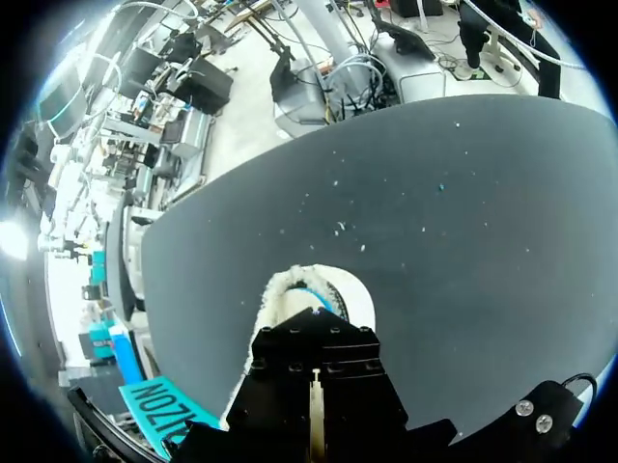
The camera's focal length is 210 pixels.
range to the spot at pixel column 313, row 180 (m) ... 0.18
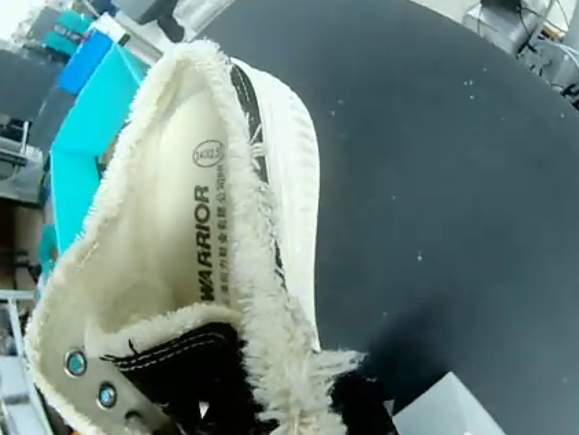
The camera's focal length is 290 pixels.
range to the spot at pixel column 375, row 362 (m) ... 0.29
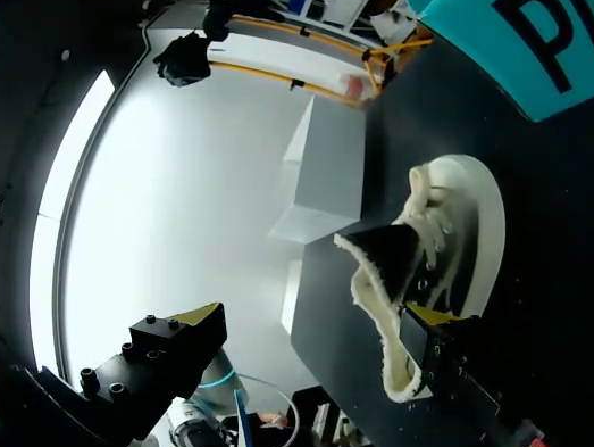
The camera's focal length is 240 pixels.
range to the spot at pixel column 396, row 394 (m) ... 0.18
